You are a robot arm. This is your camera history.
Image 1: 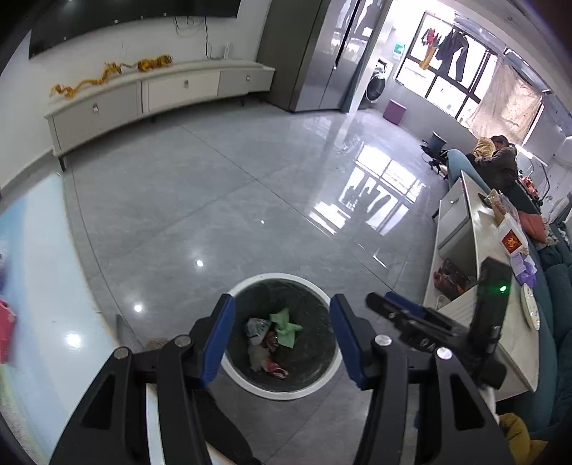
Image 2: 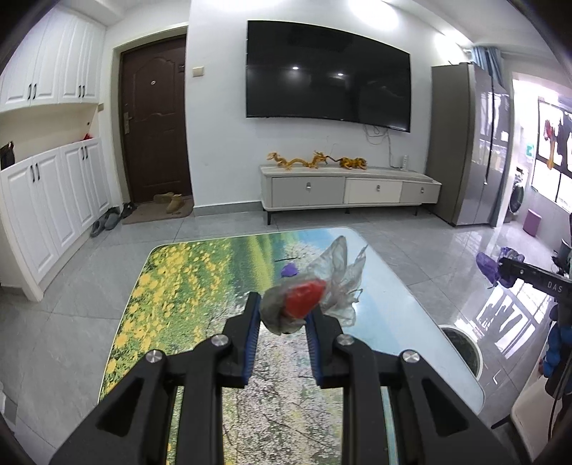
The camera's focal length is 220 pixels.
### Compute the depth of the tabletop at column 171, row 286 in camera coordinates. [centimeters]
41.5

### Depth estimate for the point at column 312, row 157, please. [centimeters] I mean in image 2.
178.4

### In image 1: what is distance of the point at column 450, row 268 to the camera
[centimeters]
76.5

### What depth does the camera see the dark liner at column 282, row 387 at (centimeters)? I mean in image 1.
35.8

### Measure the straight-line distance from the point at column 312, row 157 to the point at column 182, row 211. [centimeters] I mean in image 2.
131.3

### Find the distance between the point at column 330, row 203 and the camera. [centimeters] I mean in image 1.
108.1

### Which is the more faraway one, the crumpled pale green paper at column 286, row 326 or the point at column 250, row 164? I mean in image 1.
point at column 250, row 164

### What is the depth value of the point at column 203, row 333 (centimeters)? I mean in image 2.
32.2

